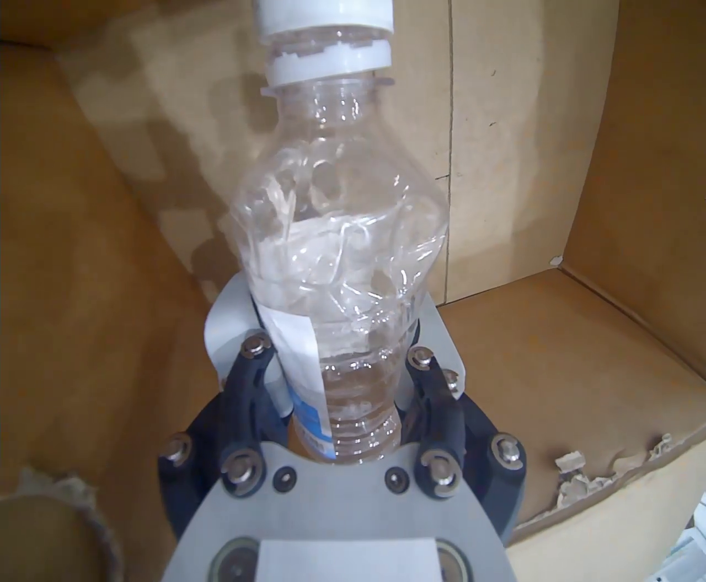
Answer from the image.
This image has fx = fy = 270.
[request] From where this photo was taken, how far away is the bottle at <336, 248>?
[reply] 7.0 centimetres
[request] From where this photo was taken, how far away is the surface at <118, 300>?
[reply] 10.2 centimetres
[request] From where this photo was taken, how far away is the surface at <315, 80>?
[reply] 6.4 centimetres
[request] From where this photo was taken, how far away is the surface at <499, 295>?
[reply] 22.7 centimetres
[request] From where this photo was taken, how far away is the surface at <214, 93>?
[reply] 12.0 centimetres
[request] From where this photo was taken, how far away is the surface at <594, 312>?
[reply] 19.2 centimetres
